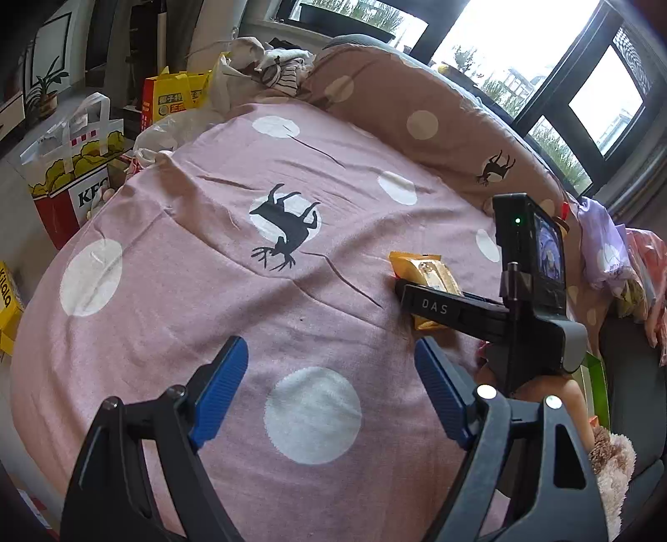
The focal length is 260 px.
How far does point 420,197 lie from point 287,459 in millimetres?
367

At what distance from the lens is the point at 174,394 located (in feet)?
0.215

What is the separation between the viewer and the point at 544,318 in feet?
0.340

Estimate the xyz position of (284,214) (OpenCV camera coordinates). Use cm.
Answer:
(-4.8, -5.6, 23.5)

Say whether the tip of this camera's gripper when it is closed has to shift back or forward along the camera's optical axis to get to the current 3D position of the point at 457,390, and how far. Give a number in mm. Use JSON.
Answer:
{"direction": "back", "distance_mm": 57}

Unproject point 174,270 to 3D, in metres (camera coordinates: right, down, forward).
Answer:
(-0.115, -0.002, 0.159)

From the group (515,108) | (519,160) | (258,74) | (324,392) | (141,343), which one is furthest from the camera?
(515,108)

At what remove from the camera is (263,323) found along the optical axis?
172 mm

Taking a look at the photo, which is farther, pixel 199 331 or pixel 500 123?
pixel 500 123

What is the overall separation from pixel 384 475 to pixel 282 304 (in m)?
0.150

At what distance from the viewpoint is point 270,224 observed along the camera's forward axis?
0.222 m

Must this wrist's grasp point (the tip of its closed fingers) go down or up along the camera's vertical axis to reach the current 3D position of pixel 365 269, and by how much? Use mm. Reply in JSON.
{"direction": "up", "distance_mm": 38}

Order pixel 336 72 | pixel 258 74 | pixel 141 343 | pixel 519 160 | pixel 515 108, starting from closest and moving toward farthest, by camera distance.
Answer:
pixel 141 343 → pixel 258 74 → pixel 336 72 → pixel 519 160 → pixel 515 108

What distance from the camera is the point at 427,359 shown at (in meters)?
0.098

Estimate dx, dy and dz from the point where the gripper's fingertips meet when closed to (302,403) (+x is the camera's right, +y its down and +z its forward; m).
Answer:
(-0.021, 0.051, 0.022)

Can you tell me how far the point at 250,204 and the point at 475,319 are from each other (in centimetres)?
20.6

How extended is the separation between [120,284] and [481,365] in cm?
34.1

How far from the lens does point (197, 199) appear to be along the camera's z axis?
7.35 inches

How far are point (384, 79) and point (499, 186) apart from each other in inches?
13.79

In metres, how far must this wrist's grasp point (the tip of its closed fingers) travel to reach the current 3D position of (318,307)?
0.070

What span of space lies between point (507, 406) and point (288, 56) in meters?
0.594

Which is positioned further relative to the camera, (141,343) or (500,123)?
(500,123)

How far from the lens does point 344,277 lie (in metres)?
0.225

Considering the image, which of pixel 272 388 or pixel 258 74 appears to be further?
pixel 258 74

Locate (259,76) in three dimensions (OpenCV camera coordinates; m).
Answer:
(-0.148, -0.387, 0.377)

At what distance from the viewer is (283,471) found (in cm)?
12.0

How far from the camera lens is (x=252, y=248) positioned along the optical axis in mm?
201
